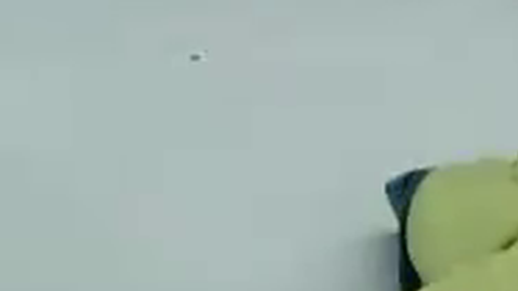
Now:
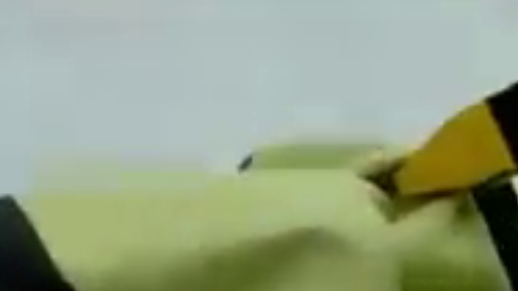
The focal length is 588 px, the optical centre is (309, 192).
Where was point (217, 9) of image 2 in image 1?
[467, 24]
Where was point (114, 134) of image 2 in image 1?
[389, 115]
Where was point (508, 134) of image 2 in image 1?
moved
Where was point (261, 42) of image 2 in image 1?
[509, 62]
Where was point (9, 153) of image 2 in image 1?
[294, 111]
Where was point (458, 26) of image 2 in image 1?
out of view
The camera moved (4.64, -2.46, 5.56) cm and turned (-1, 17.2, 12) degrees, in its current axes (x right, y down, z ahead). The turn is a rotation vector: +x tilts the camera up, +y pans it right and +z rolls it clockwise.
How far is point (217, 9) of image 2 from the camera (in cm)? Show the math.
Same point in image 1: (467, 24)
Lens distortion: too large to triangulate
Estimated depth ≈ 70.6 cm
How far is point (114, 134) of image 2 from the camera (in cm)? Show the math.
Same point in image 1: (389, 115)
Lens distortion: too large to triangulate
Estimated depth ≈ 38.9 cm
